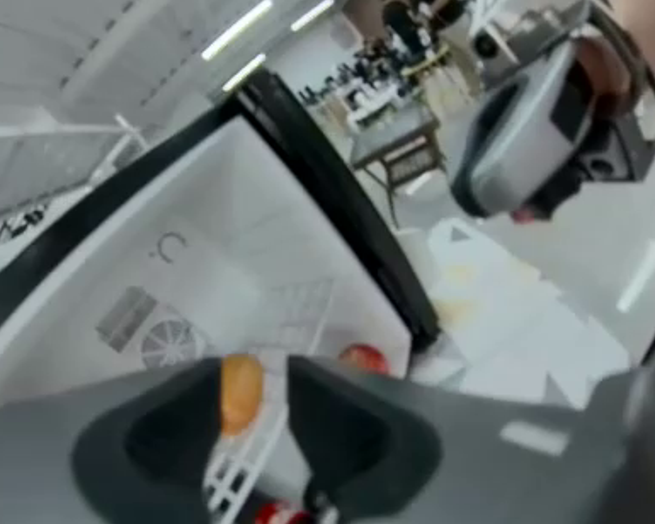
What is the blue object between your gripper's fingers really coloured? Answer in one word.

Orange

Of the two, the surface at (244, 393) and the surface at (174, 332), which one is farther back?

The surface at (174, 332).

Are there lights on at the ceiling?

Yes, there are bright strip lights on at the ceiling.

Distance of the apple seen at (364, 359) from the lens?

366 millimetres.

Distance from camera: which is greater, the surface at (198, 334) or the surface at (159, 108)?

The surface at (159, 108).

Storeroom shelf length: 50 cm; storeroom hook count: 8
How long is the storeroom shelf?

The storeroom shelf is 50 cm long.

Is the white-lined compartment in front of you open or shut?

The white-lined compartment is open.

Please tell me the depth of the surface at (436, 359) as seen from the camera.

431 millimetres.

